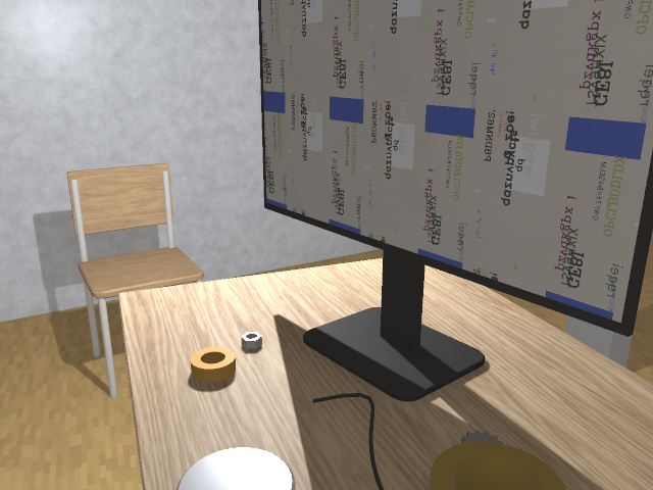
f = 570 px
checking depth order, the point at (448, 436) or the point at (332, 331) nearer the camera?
The point at (448, 436) is nearer the lens.

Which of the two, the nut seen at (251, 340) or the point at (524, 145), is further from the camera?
Probably the nut seen at (251, 340).

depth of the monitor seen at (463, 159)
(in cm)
Somewhere near 64.5 centimeters.

